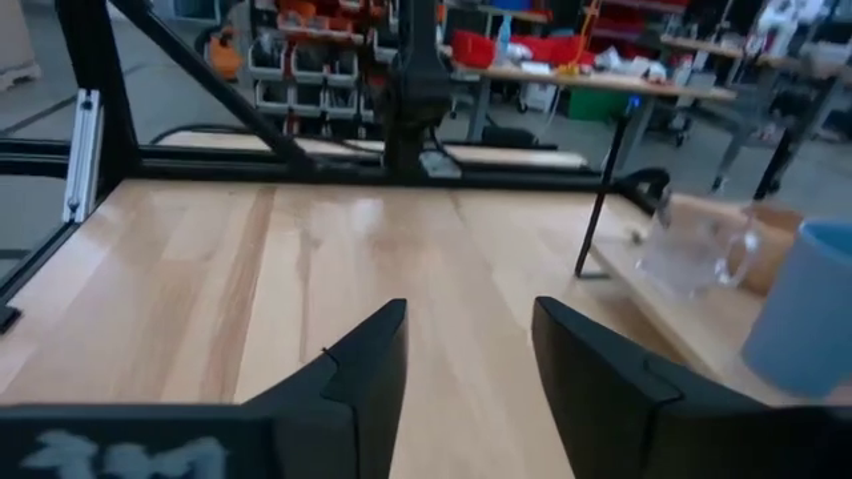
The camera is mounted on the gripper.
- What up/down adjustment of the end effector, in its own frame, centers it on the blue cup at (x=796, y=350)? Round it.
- 11 centimetres down
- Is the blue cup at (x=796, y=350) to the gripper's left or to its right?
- right
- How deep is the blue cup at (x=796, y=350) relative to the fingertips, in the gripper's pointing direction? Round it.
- 15 centimetres
